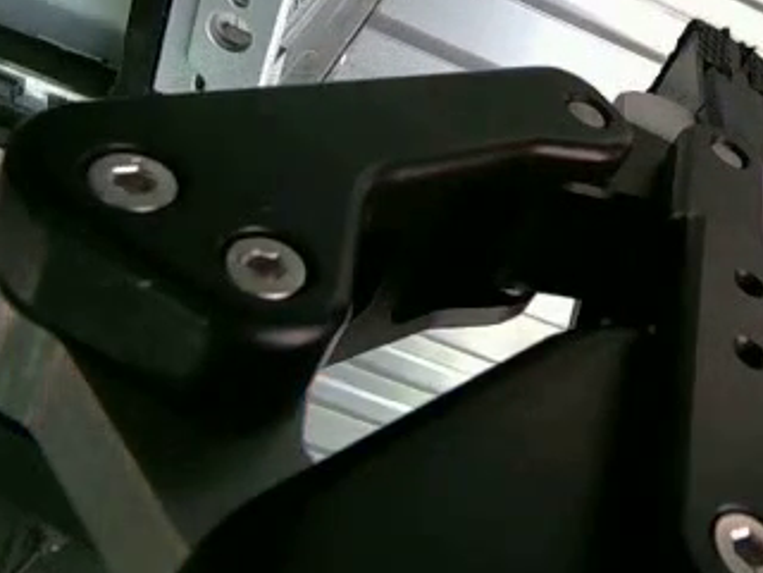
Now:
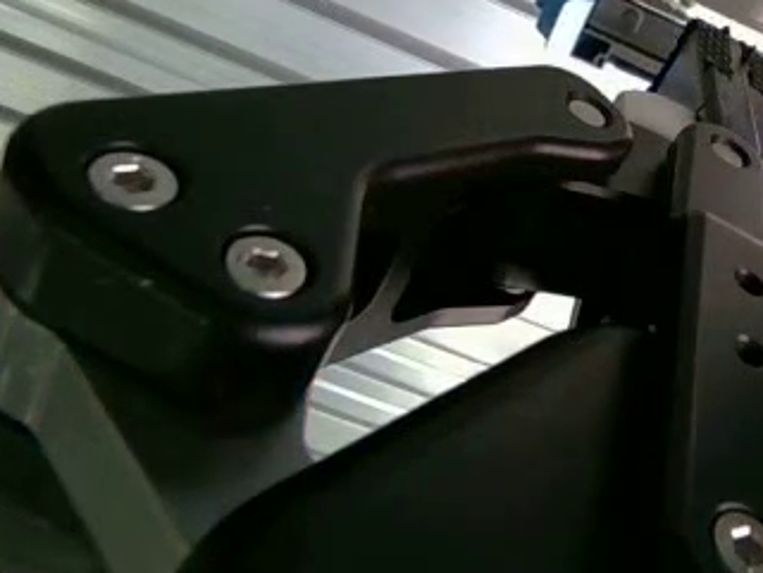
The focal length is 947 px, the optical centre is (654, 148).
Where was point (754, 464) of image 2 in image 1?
on the gripper
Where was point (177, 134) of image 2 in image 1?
on the gripper
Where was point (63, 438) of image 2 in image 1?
on the gripper
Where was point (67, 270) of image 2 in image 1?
on the gripper
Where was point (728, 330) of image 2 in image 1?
on the gripper
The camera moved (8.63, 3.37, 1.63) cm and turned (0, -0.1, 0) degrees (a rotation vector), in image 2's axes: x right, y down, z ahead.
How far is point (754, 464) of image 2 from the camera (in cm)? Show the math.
Match in image 1: it moves with the camera, so can't triangulate
Depth by eye ≈ 7.2 cm
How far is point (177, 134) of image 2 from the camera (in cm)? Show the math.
Match in image 1: it moves with the camera, so can't triangulate
Depth by eye ≈ 8.0 cm
